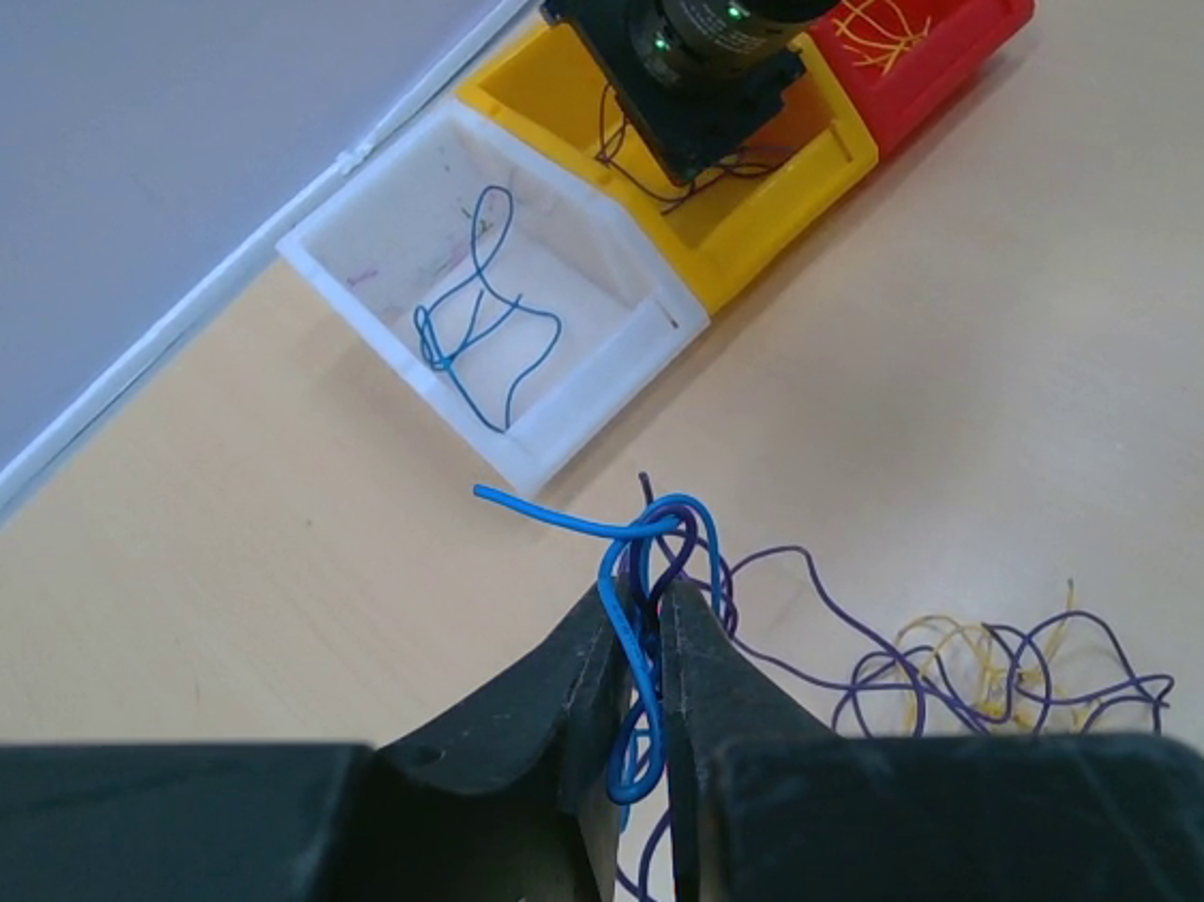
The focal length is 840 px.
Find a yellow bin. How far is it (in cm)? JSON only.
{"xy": [540, 91], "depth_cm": 43.9}
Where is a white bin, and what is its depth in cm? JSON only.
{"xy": [384, 243], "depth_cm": 43.7}
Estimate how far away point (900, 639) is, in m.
0.334
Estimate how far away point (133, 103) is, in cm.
46.3
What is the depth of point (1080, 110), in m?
0.423
